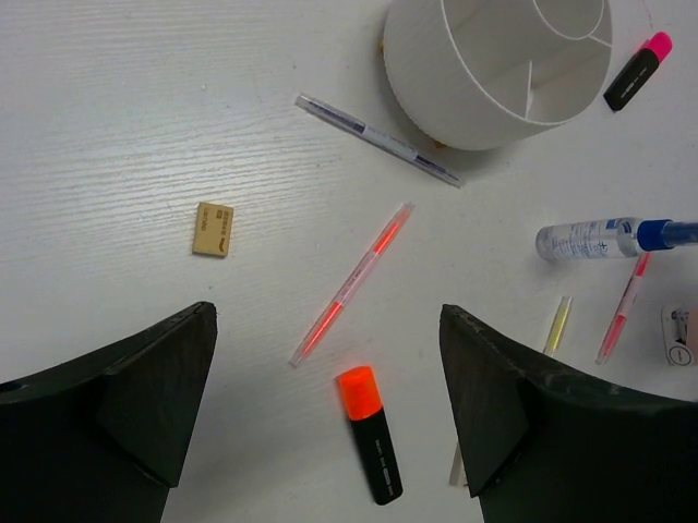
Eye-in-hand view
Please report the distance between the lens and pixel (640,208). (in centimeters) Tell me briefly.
From the lens, pixel (640,208) is about 45.0 centimeters away.
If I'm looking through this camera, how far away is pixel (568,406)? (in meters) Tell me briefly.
Pixel (568,406) lies at roughly 0.064 meters from the camera.
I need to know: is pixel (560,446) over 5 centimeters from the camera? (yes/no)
yes
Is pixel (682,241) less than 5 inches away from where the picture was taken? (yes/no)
no
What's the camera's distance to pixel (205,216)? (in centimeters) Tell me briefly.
Pixel (205,216) is at a depth of 27.5 centimeters.
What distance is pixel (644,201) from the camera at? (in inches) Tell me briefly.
Pixel (644,201) lies at roughly 17.8 inches from the camera.
